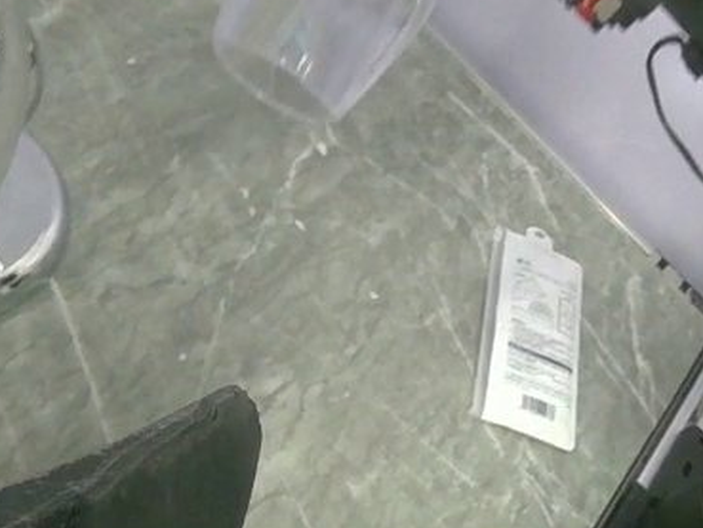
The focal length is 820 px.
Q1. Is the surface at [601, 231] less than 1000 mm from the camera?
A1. yep

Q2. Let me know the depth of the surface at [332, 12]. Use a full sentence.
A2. From the lens, the surface at [332, 12] is about 308 mm away.

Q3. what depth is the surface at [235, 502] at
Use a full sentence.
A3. Seen from the camera, the surface at [235, 502] lies at a depth of 142 mm.

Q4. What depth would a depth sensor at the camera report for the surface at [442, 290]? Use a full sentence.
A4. Seen from the camera, the surface at [442, 290] lies at a depth of 578 mm.

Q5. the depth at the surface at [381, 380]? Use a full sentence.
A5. The surface at [381, 380] sits 517 mm from the camera.

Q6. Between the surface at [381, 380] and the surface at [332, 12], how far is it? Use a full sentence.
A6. The Euclidean distance from the surface at [332, 12] to the surface at [381, 380] measures 266 mm.

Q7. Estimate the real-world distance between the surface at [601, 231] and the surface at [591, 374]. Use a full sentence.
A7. The surface at [601, 231] and the surface at [591, 374] are 155 mm apart.

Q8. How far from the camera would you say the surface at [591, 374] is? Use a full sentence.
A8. The camera is separated from the surface at [591, 374] by 587 mm.

